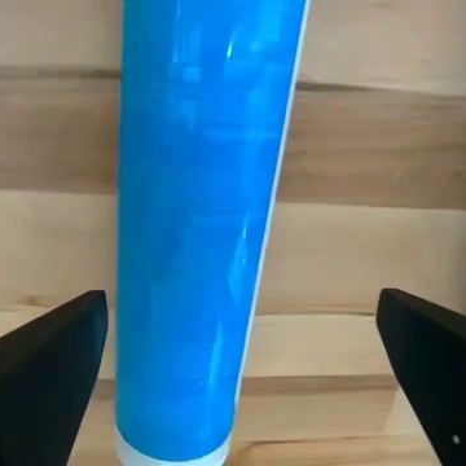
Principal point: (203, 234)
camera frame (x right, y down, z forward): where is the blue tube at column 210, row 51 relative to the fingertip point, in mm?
[-10, -58, -18]
